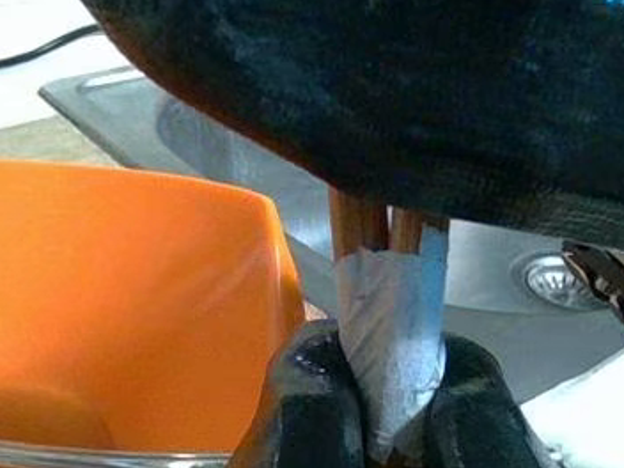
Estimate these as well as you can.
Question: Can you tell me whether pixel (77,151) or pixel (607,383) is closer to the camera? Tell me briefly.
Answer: Closer: pixel (607,383)

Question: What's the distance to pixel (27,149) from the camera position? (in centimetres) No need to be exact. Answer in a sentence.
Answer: The camera is 40 cm from pixel (27,149).

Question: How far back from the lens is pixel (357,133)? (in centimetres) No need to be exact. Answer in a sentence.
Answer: That's 6 cm.

